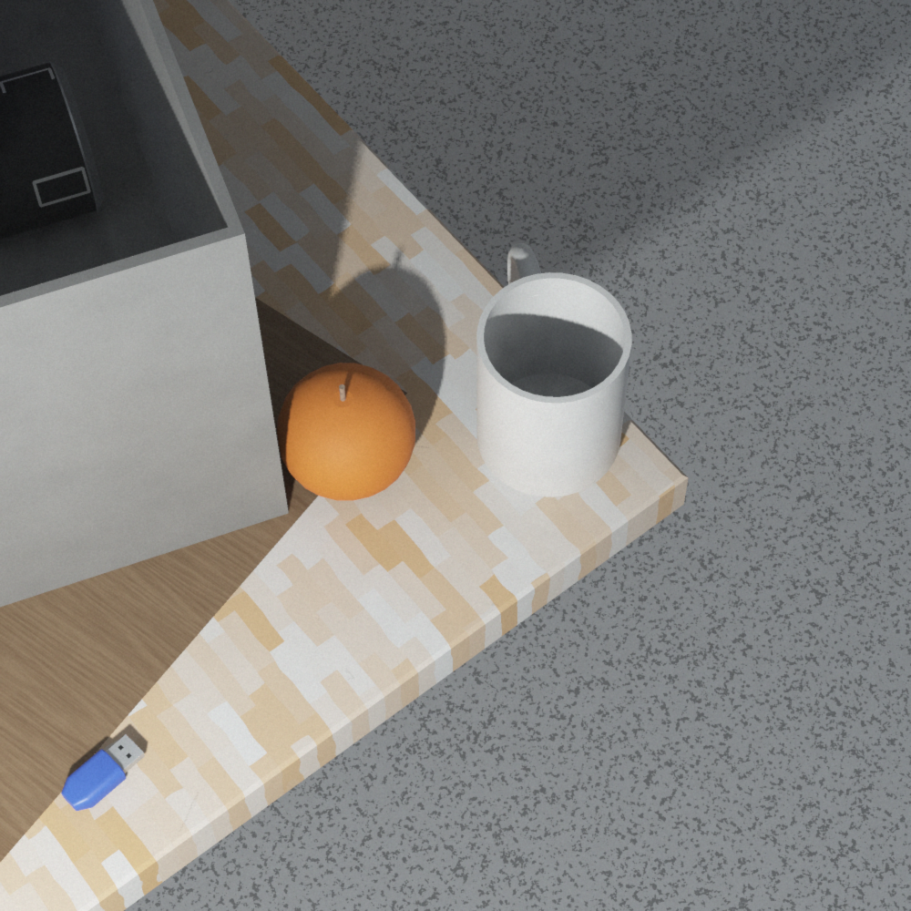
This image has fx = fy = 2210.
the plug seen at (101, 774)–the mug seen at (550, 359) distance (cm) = 28.2
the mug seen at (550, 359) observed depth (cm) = 103.2
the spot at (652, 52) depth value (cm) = 226.4
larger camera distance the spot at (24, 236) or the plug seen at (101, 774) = spot at (24, 236)
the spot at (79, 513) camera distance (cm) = 94.5
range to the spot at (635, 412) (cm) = 205.2
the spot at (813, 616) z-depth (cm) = 194.8
